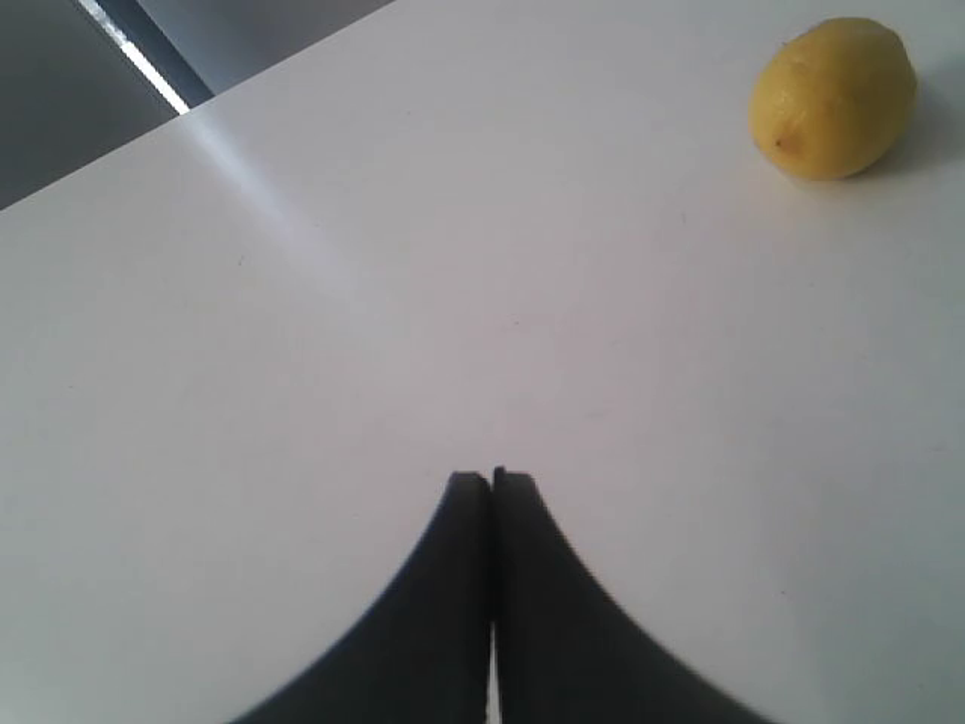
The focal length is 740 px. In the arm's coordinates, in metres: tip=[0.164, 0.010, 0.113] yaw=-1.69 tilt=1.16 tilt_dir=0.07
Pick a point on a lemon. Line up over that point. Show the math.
Lemon: pixel (833, 98)
Going straight down, the gripper lands: below the image
Gap right in the image ≈ 0.102 m
Gap up in the image ≈ 0.184 m
Image right, in the arm's axes = (cos(yaw), sin(yaw)) = (cos(-1.69), sin(-1.69)) = (-0.119, -0.993)
Image up, in the arm's axes = (-sin(yaw), cos(yaw)) = (0.993, -0.119)
Move = gap right × image right + gap up × image up = 0.102 × (-0.119, -0.993) + 0.184 × (0.993, -0.119) = (0.171, -0.123) m
Target = tip + move = (0.164, 0.010) + (0.171, -0.123) = (0.335, -0.113) m
Distance to move = √(0.171² + (-0.123)²) = 0.211 m
Already lined up (within 0.02 m)? 0.211 ≥ 0.02, so no
